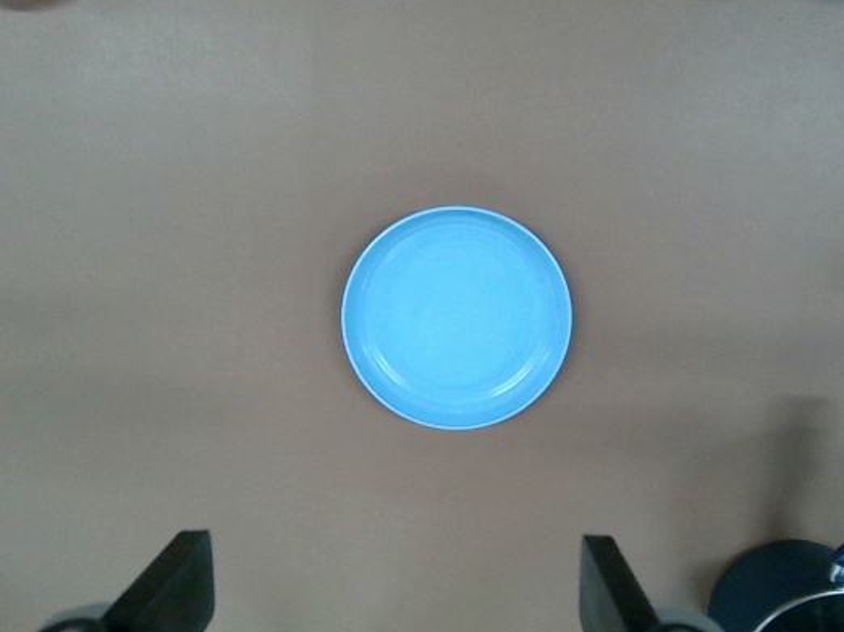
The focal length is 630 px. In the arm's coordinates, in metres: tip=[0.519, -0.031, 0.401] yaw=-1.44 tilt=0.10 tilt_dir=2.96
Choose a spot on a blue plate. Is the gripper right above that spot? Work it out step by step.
Blue plate: at (458, 317)
Where the gripper would land: (441, 293)
Gap right in the image ≈ 0.014 m
Gap up in the image ≈ -0.022 m
Image right, in the arm's axes = (cos(yaw), sin(yaw)) = (cos(-1.44), sin(-1.44)) = (0.130, -0.991)
Image up, in the arm's axes = (-sin(yaw), cos(yaw)) = (0.991, 0.130)
Move = gap right · image right + gap up · image up = 0.014 · (0.130, -0.991) + (-0.022) · (0.991, 0.130) = (-0.020, -0.017) m
New position = tip + move = (0.519, -0.031) + (-0.020, -0.017) = (0.499, -0.048) m
Length of the move = √((-0.020)² + (-0.017)²) = 0.026 m
Lined up (within 0.02 m)? 0.026 ≥ 0.02, so no
